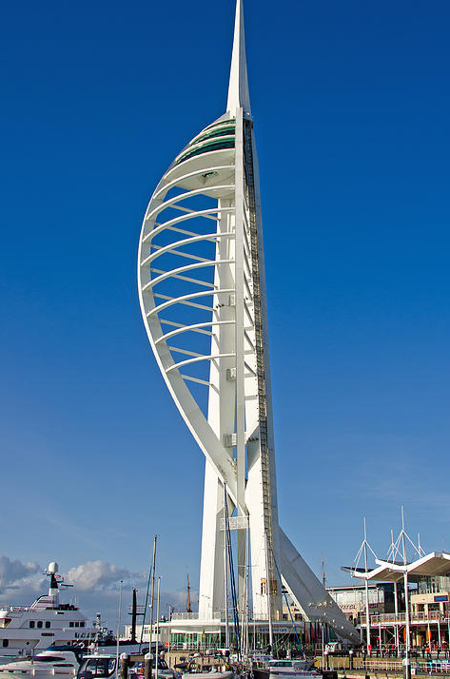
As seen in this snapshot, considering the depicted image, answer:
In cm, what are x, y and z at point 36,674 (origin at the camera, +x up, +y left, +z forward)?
(-2041, 1147, 4714)

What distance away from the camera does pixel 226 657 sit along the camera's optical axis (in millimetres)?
36663

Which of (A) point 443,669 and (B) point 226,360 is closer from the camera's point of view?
(A) point 443,669

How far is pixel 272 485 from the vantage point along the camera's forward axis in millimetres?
51541

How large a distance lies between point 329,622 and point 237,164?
3284 cm

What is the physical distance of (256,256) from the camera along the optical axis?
55.6 metres

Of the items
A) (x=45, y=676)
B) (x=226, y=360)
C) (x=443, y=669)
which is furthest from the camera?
(x=226, y=360)

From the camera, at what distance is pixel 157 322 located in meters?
52.8

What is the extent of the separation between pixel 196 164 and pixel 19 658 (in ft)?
122

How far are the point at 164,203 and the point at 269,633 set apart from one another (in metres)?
29.2

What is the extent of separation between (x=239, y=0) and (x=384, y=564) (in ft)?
164

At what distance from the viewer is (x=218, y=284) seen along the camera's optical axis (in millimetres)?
57427

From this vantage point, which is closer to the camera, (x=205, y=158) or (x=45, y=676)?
(x=45, y=676)

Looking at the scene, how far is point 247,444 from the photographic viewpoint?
174 ft

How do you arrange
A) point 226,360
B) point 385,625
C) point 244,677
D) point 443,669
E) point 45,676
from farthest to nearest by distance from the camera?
point 385,625, point 226,360, point 45,676, point 443,669, point 244,677

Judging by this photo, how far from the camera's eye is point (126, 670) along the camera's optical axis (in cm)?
3435

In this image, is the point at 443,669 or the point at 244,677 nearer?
the point at 244,677

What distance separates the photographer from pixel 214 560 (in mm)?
50977

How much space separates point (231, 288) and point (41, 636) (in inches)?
1106

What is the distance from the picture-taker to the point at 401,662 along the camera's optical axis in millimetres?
45474

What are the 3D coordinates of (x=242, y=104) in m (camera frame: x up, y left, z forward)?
(18.75, -1.36, 60.88)

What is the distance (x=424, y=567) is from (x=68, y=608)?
28805mm

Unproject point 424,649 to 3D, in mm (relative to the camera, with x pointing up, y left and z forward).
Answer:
(-20902, -13455, 51880)
